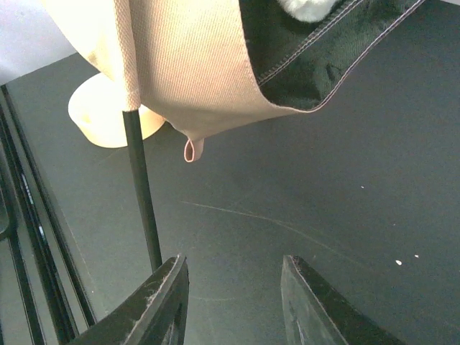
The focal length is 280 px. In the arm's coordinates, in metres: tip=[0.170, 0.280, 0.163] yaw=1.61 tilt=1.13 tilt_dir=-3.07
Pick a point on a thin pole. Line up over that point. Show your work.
Thin pole: at (131, 120)
Where the gripper would land: (250, 340)
Gap right in the image ≈ -0.034 m
Gap up in the image ≈ 0.043 m
Image right, in the arm's axes = (cos(yaw), sin(yaw)) = (cos(1.61), sin(1.61)) = (-0.039, 0.999)
Image up, in the arm's axes = (-sin(yaw), cos(yaw)) = (-0.999, -0.039)
Move = gap right × image right + gap up × image up = -0.034 × (-0.039, 0.999) + 0.043 × (-0.999, -0.039) = (-0.042, -0.036) m
New position = tip + move = (0.170, 0.280) + (-0.042, -0.036) = (0.128, 0.244) m
Length of the move = √((-0.042)² + (-0.036)²) = 0.055 m
Lined up before the move (within 0.02 m)? 0.055 ≥ 0.02, so no
